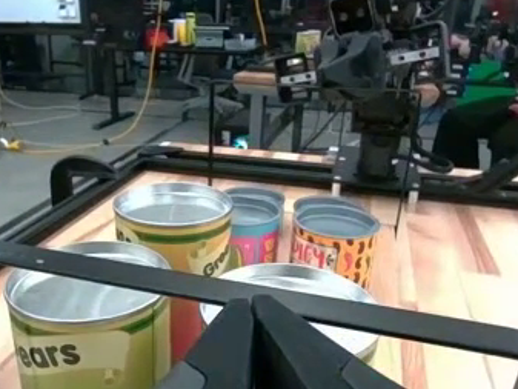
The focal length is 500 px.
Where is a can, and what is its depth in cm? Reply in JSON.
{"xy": [91, 328], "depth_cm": 18.2}
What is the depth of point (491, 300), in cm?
46.5
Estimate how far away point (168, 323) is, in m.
0.211
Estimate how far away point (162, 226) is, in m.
0.258
